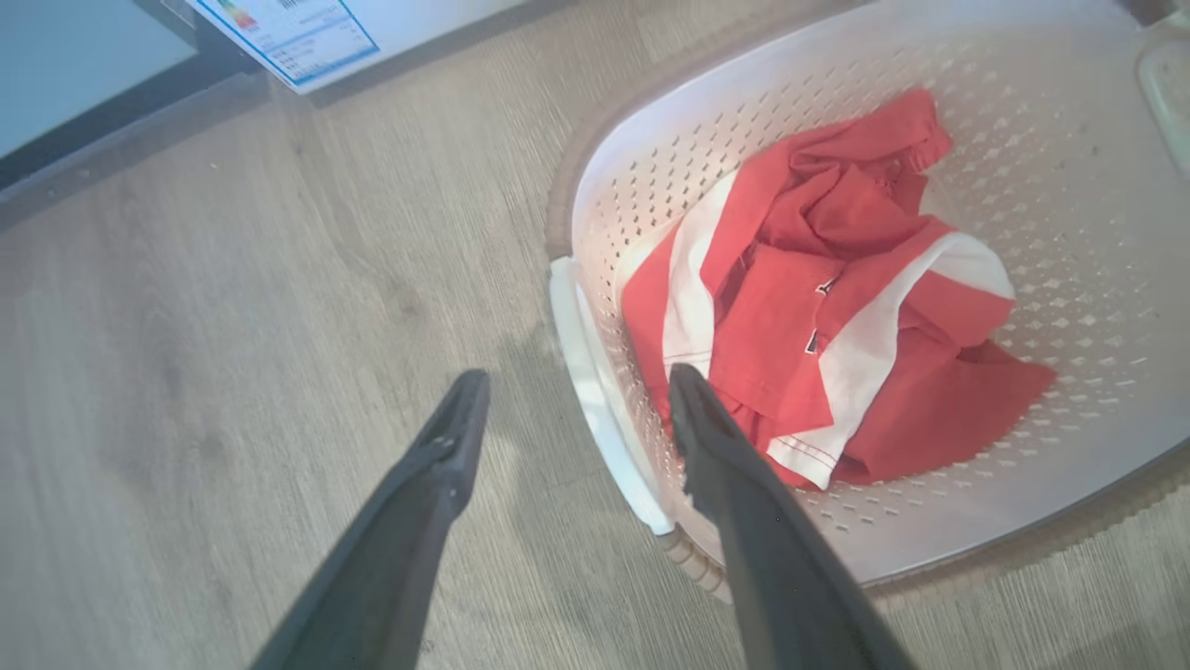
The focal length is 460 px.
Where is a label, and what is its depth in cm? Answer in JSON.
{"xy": [308, 35], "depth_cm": 28.2}
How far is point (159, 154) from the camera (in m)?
0.373
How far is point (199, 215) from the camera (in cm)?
36.8
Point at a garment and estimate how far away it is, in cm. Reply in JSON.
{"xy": [828, 301], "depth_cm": 24.6}
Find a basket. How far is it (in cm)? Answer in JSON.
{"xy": [1055, 182], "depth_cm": 23.8}
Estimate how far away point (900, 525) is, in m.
0.199
